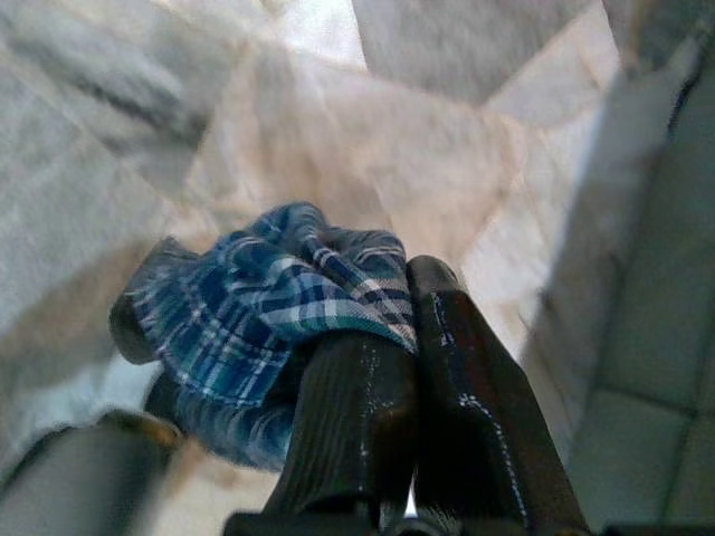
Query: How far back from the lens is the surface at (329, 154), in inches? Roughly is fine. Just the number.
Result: 27
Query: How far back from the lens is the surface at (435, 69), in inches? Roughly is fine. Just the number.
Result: 29
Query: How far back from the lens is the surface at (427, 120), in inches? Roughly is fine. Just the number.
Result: 28
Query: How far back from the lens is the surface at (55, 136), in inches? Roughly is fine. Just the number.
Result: 23
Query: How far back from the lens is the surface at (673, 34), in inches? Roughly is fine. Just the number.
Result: 34
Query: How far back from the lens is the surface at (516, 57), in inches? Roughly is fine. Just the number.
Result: 30
